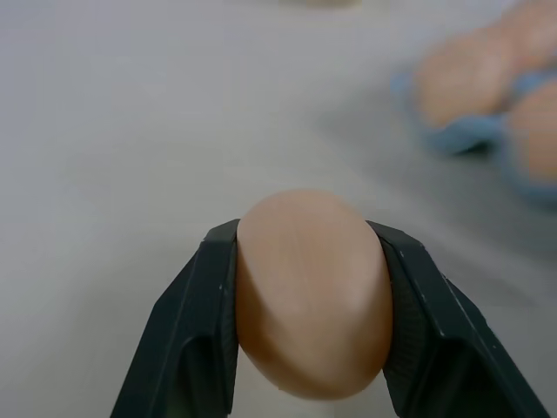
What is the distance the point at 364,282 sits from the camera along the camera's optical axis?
0.07 meters

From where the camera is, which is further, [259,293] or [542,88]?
[542,88]

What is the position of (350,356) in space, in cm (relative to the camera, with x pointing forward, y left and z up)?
(6.6, -1.4, -2.9)

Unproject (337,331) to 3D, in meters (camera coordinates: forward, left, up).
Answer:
(0.066, -0.011, -0.023)

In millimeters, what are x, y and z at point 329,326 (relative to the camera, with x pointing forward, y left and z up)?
(66, -10, -23)

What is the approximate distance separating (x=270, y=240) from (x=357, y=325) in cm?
2.5

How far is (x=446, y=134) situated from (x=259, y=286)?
12.8cm

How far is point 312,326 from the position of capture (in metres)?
0.07

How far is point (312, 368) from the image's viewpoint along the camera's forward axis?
0.07 metres

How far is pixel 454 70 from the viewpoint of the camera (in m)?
0.14

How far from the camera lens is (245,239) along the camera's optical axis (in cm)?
7.9

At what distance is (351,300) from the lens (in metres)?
0.07

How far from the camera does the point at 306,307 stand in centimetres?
6.7

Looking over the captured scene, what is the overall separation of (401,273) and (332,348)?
21 millimetres

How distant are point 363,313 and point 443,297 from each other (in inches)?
0.60

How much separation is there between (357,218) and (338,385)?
0.04 meters

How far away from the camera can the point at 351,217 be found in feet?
0.27

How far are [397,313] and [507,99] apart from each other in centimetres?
12.2

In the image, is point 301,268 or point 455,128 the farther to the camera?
point 455,128

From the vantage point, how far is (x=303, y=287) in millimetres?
69
